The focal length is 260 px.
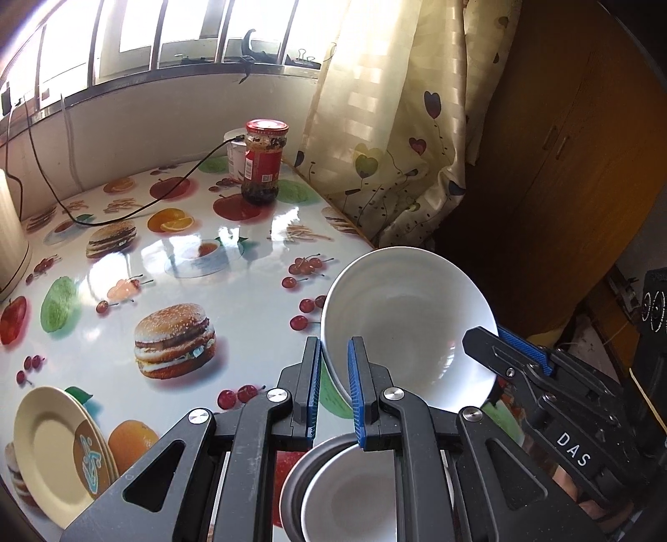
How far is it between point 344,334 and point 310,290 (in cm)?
17.7

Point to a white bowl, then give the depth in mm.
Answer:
[411,321], 162 mm

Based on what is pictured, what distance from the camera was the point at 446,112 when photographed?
395 millimetres

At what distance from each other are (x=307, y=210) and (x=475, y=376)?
367 mm

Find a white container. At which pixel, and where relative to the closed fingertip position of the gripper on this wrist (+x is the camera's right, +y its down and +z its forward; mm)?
[235, 156], offset (-172, -255, 267)

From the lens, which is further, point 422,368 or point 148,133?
point 148,133

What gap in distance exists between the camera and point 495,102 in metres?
0.601

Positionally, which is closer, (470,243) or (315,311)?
(315,311)

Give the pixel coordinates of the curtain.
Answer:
[396, 124]

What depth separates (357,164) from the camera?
1.639ft

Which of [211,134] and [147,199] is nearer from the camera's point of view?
[147,199]

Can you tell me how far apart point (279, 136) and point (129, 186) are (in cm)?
32.9

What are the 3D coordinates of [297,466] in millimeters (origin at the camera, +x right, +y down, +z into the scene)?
(-25, 140, 154)

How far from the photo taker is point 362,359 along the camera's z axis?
100 mm

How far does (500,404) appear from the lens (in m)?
0.259

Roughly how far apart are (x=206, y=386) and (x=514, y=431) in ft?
1.234

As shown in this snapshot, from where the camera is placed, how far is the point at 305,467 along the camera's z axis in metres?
0.154

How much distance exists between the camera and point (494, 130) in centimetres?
65.7

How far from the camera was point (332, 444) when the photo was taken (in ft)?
0.555

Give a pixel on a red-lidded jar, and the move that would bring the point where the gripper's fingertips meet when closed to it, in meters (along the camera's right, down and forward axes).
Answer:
(263,160), offset (-0.103, -0.216, 0.220)

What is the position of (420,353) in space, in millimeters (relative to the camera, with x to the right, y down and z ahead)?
(59, 49, 158)
